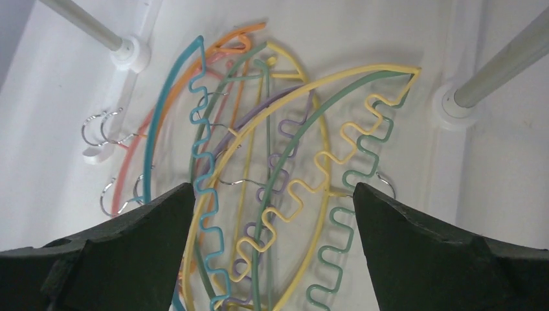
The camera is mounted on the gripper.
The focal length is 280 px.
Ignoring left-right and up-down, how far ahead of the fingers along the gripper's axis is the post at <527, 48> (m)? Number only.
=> 0.113
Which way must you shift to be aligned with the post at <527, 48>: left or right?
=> right
